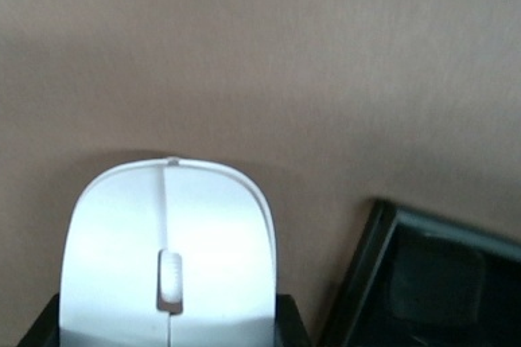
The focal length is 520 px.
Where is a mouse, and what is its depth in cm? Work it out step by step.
Position in the image: (168, 272)
Endpoints: (59, 308), (273, 308)
Apparent span = 273 - 59 = 214 px
Real span ~ 5.4 cm
Depth = focal length * real span / apparent span = 520 * 5.4 / 214 = 13.1 cm
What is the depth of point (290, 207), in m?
0.163
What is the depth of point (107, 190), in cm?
13.2
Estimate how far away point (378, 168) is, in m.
0.162
